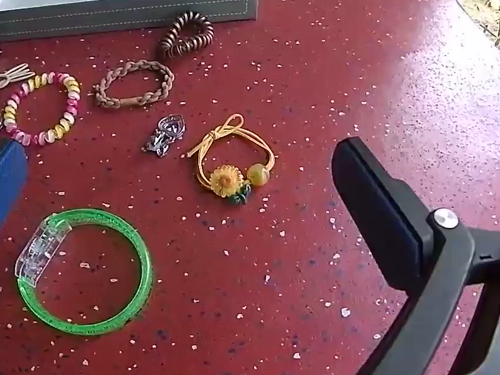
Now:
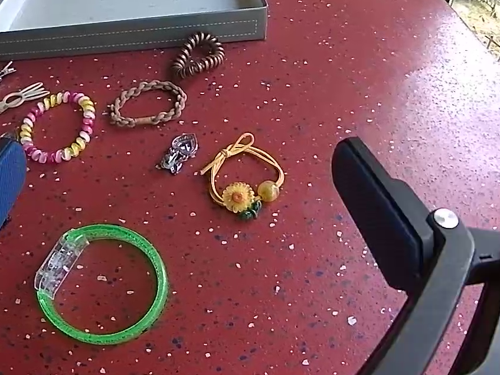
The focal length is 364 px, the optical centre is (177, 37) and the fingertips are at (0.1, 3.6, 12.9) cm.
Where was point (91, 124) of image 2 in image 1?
[75, 105]
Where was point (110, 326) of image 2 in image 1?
[93, 316]
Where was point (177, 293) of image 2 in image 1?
[163, 282]
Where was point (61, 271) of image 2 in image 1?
[42, 258]
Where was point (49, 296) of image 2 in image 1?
[31, 283]
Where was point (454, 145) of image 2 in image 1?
[451, 130]
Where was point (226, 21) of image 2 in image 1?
[216, 0]
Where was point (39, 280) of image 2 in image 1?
[19, 267]
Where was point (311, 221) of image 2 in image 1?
[303, 207]
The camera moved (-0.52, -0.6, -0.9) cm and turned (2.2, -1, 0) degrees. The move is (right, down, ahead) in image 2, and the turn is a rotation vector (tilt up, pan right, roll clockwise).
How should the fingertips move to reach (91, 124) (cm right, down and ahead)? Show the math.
Same point in image 1: (75, 105)
Lens distortion: small
With the camera's turn undone = (75, 105) rotated by (-2.2, 1, 0) degrees = (81, 119)
Parallax in x = 81 - 91 = -10 px
Pixels from centre = 81 - 177 = -96 px
Depth = (focal length * move right - pixels from centre * move ahead) / parallax = (364 * (-0.52) - (-96) * (-0.9)) / (-10) = (-189.28 - 86.4) / (-10) = -275.68 / (-10) = 27.6 cm
Right of the camera ≈ -6.8 cm
Down from the camera ≈ 6.8 cm
Offset = (right, down, depth) - fingertips = (-6.8, 6.8, 27.6) - (0.1, 3.6, 12.9) = (-6.9, 3.2, 14.7) cm
Is that point where the fingertips would close? no
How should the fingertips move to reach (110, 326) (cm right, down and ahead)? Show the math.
Same point in image 1: (93, 316)
Lens distortion: too large to triangulate
Depth ≈ 14.8 cm
Right of the camera ≈ -3.6 cm
Down from the camera ≈ 15.6 cm
Offset = (right, down, depth) - fingertips = (-3.6, 15.6, 14.8) - (0.1, 3.6, 12.9) = (-3.7, 12.0, 1.9) cm
Is that point where the fingertips would close? no
